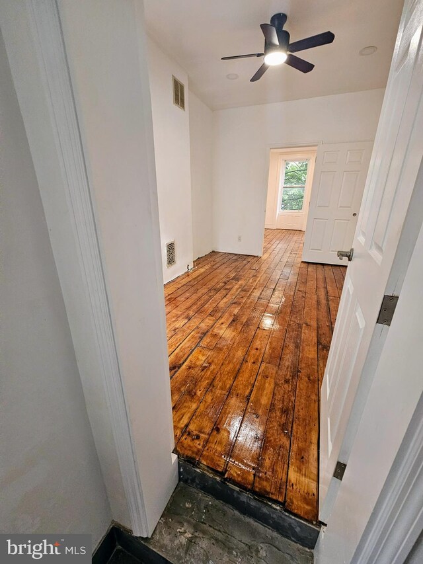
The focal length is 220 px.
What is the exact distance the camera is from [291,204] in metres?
7.74

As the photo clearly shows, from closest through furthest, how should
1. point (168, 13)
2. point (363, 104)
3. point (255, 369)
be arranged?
point (255, 369) < point (168, 13) < point (363, 104)

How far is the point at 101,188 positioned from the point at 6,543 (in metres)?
0.91

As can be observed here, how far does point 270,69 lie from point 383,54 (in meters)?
1.24

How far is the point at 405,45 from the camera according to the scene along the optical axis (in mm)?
711

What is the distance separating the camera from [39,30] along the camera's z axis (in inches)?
16.0

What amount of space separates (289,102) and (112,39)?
425 cm

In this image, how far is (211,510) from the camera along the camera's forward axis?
3.16 ft

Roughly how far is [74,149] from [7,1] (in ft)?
0.79

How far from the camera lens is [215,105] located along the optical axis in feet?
12.7

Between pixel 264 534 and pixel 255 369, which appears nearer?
pixel 264 534

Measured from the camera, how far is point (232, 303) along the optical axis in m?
2.60

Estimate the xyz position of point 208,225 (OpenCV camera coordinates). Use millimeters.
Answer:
(-62, -1166, 4590)

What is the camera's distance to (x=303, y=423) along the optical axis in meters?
1.22

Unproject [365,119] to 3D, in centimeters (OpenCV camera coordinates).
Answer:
(233, -247, 336)

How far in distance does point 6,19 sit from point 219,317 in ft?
6.91

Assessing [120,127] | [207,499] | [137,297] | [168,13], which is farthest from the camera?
[168,13]

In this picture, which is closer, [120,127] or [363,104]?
[120,127]

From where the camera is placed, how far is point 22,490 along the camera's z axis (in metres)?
0.57

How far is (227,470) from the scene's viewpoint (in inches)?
39.0

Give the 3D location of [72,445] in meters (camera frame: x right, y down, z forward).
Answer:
(-0.44, 0.52, 0.70)

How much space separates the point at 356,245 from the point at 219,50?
112 inches

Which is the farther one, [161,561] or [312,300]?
[312,300]
